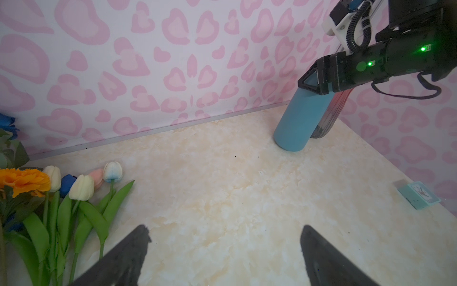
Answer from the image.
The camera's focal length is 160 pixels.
Operator: Ranked by vertical place in the image, with rank 1 nearest the top edge, which of the bright blue single-stem rose at (x=69, y=179) or the long green leaf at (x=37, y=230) has the higher-numbered rank?
Robot: the long green leaf
Operator: Poking the long green leaf so it moves away from the image's vertical centre line: right or left side?
Robot: right
Operator: If you stood in front of the camera looking at it, would the long green leaf be on your left?
Robot: no
Operator: If a marble started at the orange marigold and rolled straight toward the left edge of the photo, would it cross the photo's centre line?
Robot: no
Operator: I want to add a text label beside the bright blue single-stem rose at (x=69, y=179) on its side away from the gripper. Should it go to the right or left of the bright blue single-stem rose at (x=69, y=179)?
Robot: left
